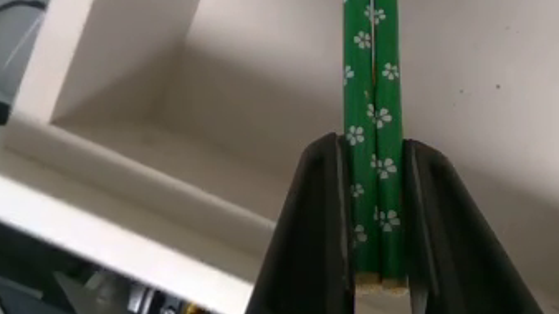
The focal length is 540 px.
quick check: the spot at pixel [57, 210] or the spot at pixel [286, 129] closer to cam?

The spot at pixel [57, 210].

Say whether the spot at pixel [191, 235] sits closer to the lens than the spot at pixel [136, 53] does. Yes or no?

Yes.

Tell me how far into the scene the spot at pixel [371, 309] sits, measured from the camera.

23.2 centimeters.

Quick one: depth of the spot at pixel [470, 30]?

35.4 centimeters.

